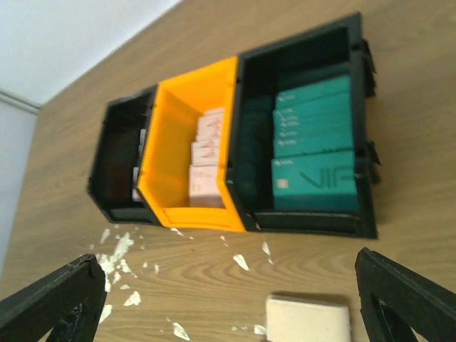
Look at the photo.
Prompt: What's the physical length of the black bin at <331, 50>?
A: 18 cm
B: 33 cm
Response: A

